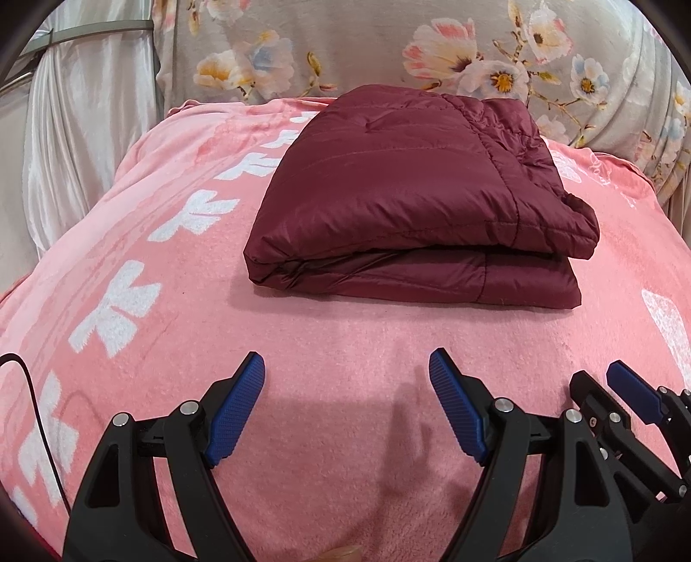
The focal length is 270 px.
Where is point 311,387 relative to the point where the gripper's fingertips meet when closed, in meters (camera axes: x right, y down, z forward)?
(-0.018, 0.020, 0.000)

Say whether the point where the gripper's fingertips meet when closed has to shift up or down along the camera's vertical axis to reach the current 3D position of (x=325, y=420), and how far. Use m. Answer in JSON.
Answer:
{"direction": "down", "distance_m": 0.033}

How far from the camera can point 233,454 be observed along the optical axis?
0.334 ft

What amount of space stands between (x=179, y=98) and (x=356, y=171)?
0.77 metres

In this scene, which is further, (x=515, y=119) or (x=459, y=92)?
(x=459, y=92)

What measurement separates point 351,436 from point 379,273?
0.305 ft

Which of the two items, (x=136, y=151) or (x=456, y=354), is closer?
(x=456, y=354)

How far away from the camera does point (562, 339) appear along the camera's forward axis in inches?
5.33

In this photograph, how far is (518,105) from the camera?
0.646 feet

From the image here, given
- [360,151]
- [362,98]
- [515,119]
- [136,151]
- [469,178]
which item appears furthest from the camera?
[136,151]

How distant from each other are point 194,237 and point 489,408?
0.27 metres

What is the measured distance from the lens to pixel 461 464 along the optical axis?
9.5cm

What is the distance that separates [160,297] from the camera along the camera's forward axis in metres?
0.18

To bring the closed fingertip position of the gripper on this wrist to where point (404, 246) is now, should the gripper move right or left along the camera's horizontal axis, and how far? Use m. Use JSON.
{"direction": "right", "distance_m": 0.033}

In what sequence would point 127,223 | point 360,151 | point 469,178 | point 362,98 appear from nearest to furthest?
1. point 469,178
2. point 360,151
3. point 362,98
4. point 127,223

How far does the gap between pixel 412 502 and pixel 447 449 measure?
0.103ft

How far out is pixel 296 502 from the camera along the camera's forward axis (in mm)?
86

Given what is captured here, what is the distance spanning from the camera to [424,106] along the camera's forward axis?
218 millimetres

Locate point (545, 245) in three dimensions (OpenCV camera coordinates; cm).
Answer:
(12.1, -2.2, 12.7)

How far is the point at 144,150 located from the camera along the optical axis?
435 mm

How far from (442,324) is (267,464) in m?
0.13

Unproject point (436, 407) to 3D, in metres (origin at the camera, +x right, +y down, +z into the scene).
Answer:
(0.046, 0.064, 0.118)

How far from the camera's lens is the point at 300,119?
0.55 metres

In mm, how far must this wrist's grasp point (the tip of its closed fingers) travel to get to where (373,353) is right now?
22

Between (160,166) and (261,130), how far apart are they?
0.23 metres

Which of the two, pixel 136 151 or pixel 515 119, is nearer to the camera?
pixel 515 119

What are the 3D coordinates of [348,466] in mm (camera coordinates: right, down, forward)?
(1, 84, 100)
